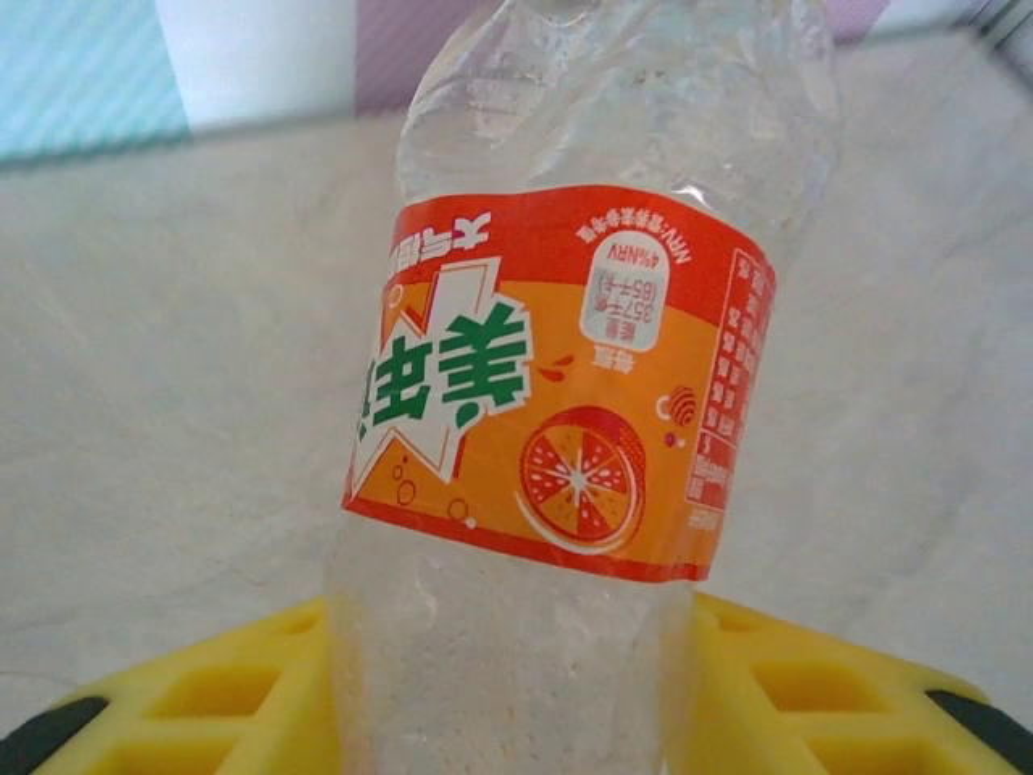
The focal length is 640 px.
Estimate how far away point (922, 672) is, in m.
0.067
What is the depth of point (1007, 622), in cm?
31.5
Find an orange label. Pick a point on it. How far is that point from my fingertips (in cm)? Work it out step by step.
Where the fingertips would meet: pixel (512, 629), depth: about 9.3 cm
Orange label: pixel (568, 343), depth: about 6.9 cm
Ahead = object depth - fingertip depth = 6.9 - 9.3 = -2.4 cm
Right of the fingertips: about 0.6 cm
Down from the fingertips: about -4.0 cm
Distance = sqrt(ahead^2 + right^2 + down^2) = sqrt((-2.4)^2 + 0.6^2 + (-4.0)^2) = 4.7 cm
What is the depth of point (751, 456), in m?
0.320
